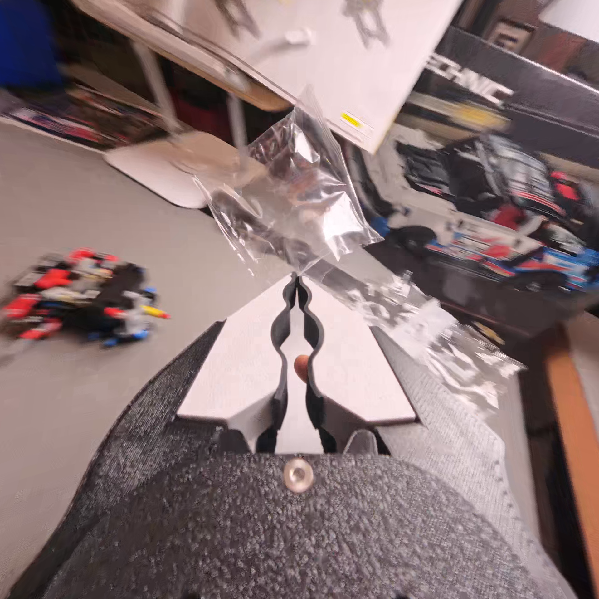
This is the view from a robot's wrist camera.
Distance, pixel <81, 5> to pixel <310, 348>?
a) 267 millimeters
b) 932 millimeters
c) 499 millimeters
c)

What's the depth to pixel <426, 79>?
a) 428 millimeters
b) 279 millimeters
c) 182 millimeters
b)

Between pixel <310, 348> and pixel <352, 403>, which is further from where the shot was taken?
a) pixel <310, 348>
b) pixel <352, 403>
a)

